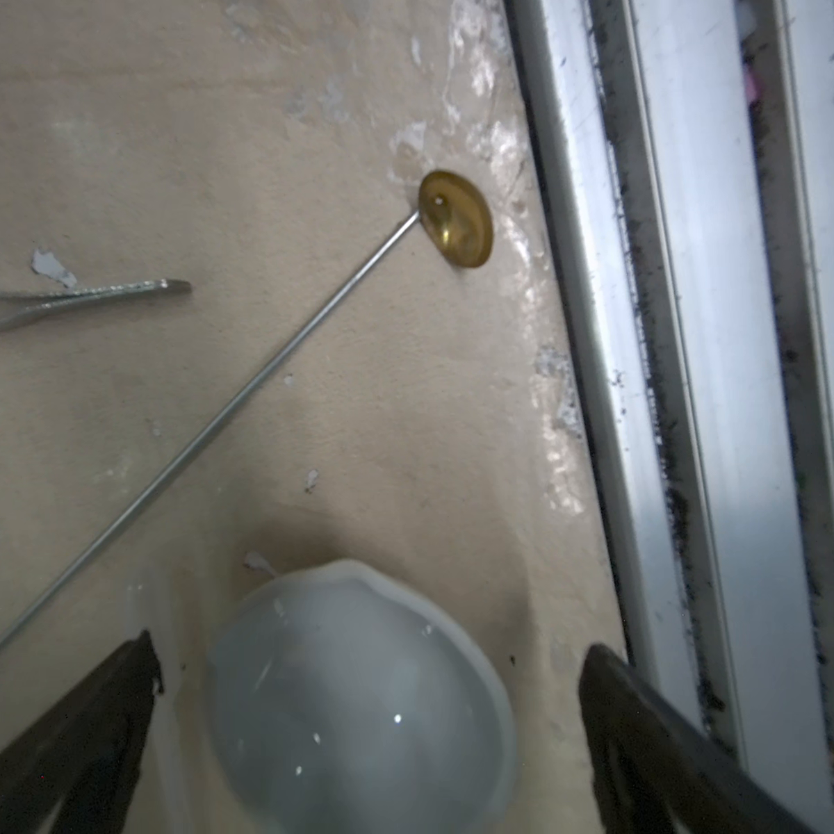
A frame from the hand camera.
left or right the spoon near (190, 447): left
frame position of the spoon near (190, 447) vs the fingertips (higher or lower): higher
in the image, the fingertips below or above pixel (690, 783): above
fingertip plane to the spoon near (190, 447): 3 cm
